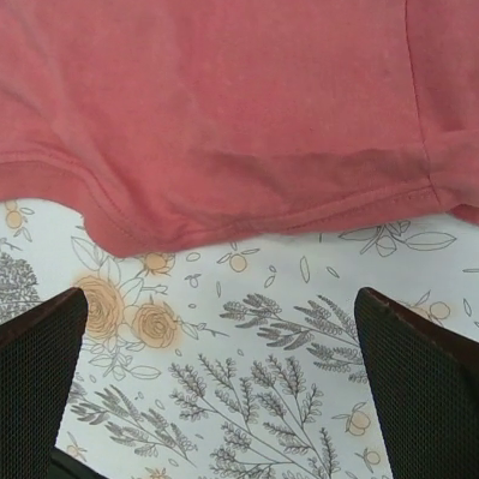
How far across, left or right, is the cloth at (192, 95) from the jaws? (Unit: centimetres) Return JSON. Positive means left.
Answer: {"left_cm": 1.4}
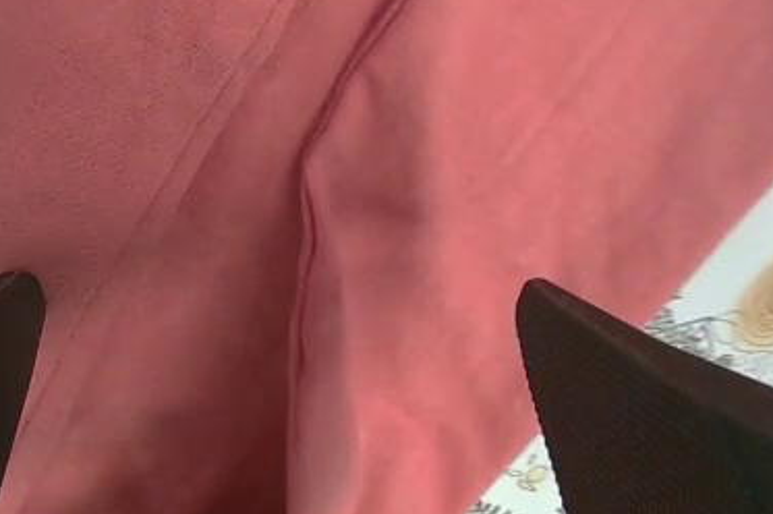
How far across, left or right, is the cloth at (289, 23) from the jaws? (Unit: centimetres) Return JSON. Use signs: + is left.
Answer: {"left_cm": -0.3}
